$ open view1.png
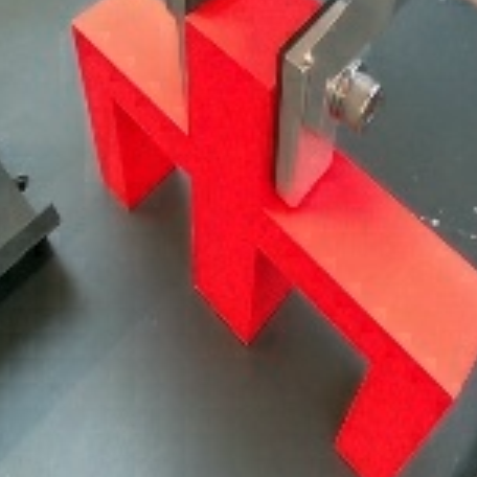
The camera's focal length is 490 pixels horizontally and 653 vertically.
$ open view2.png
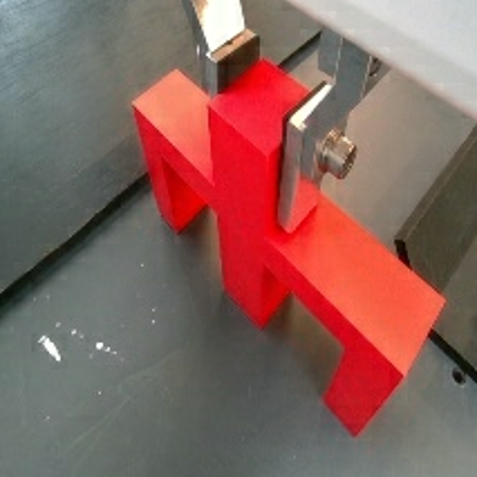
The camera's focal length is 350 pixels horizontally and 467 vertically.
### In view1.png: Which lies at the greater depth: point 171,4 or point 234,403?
Point 234,403.

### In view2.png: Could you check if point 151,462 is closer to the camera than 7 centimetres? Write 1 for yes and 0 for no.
0

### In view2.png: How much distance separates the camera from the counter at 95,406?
17.9 centimetres.

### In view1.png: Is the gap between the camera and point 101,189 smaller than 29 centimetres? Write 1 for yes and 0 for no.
1

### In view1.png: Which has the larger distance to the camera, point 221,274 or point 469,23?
Point 469,23.

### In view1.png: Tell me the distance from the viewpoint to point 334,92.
11.6 centimetres.

